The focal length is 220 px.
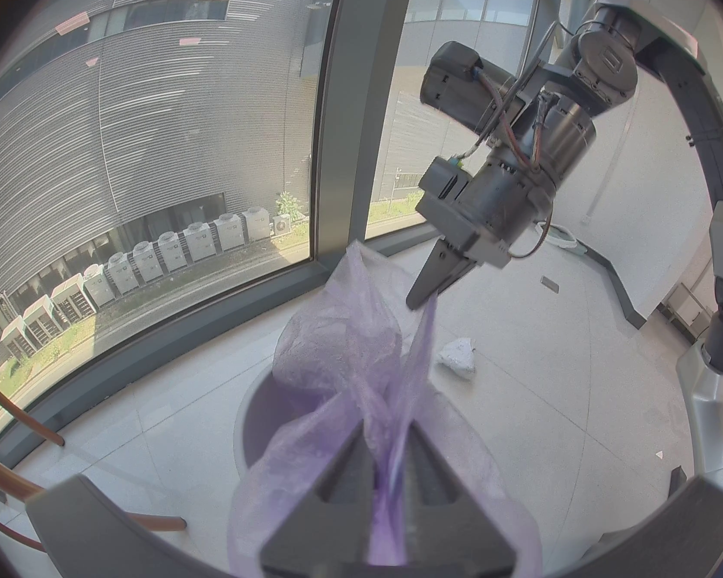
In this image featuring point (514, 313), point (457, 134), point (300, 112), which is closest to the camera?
point (300, 112)

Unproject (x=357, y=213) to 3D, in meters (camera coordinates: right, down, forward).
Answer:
(-0.012, -0.191, 0.560)

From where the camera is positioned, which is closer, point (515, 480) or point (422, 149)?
point (515, 480)

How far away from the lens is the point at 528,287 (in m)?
0.92

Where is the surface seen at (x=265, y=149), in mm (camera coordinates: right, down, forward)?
(-233, -336, 476)

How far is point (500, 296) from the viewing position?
32.40 inches

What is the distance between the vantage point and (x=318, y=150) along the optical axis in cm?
53.5

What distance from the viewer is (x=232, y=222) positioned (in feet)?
1.72

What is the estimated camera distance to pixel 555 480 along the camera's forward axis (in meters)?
0.29

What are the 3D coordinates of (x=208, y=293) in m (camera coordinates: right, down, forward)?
(-0.423, 0.006, 0.559)

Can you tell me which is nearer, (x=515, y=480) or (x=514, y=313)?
(x=515, y=480)

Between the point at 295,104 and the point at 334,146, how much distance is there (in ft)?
0.48

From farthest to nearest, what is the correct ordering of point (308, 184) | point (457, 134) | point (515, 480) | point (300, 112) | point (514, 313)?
1. point (457, 134)
2. point (514, 313)
3. point (308, 184)
4. point (300, 112)
5. point (515, 480)

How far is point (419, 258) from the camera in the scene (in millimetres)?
971

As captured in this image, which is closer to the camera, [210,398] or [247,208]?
[210,398]

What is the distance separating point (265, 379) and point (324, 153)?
21.00 inches

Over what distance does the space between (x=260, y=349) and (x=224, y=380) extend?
0.382ft

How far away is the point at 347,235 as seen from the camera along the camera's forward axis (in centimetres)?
58.6

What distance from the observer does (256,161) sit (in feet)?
1.57

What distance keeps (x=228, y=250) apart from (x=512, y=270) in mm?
1235

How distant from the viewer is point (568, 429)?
15.36 inches

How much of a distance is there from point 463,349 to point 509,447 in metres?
0.26

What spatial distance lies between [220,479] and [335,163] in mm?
710
